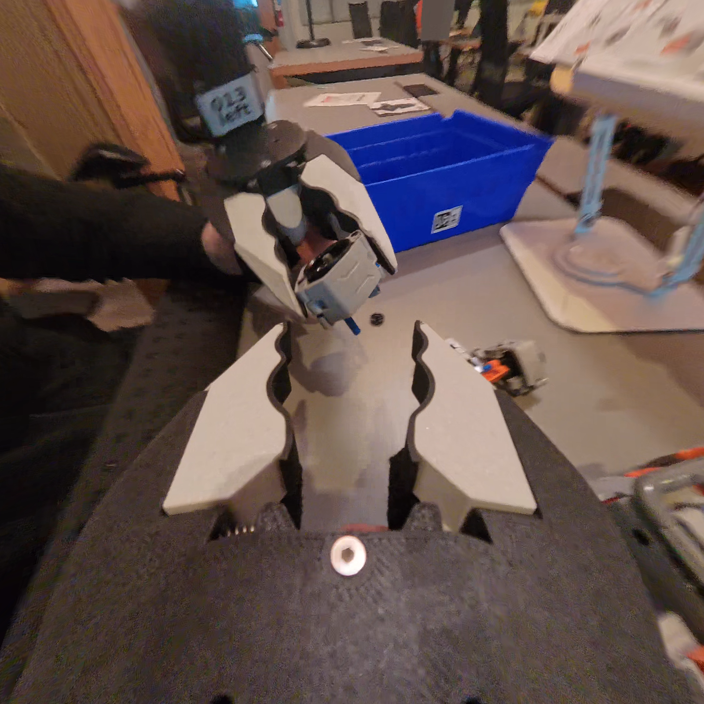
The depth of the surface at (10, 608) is 23.6 cm.
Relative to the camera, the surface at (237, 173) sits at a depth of 19.8 cm.
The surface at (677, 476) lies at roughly 10.8 cm from the camera.
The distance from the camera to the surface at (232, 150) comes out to 20.9 cm.
